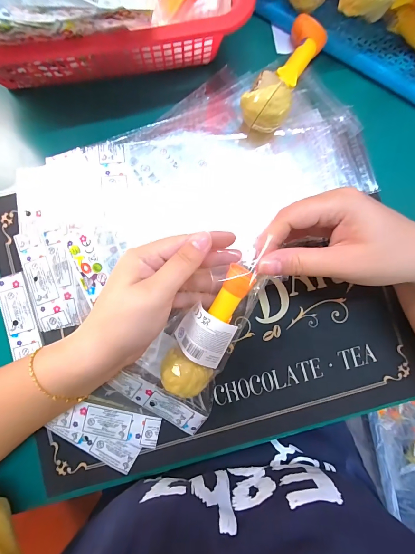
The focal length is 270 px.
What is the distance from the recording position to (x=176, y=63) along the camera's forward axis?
0.875ft

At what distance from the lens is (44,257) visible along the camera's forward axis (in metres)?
0.264

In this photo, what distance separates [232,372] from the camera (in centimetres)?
26.6

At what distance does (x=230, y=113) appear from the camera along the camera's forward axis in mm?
281

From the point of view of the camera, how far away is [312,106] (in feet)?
0.935

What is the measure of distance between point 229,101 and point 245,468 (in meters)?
0.370

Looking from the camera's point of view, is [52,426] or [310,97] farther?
[310,97]

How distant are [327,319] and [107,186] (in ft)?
0.842

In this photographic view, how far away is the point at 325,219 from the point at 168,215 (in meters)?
0.144

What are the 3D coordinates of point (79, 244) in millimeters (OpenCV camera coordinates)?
(-123, -31, 258)

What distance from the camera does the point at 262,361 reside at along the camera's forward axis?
267 millimetres

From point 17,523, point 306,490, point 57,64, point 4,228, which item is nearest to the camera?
point 306,490

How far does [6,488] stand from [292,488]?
0.844ft

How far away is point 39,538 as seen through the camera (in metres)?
0.380

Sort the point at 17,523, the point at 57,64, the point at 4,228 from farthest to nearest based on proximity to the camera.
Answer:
the point at 17,523 > the point at 4,228 > the point at 57,64

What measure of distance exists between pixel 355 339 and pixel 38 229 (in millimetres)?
335

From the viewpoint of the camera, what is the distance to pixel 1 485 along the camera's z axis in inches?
9.69

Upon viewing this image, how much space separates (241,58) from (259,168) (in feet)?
0.430

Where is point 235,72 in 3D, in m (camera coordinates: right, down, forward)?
(0.030, -0.217, 0.286)

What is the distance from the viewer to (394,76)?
0.911 feet

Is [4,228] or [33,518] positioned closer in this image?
[4,228]

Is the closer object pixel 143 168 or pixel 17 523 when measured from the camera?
pixel 143 168

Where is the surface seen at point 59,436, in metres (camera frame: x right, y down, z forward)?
(-0.142, 0.153, 0.258)
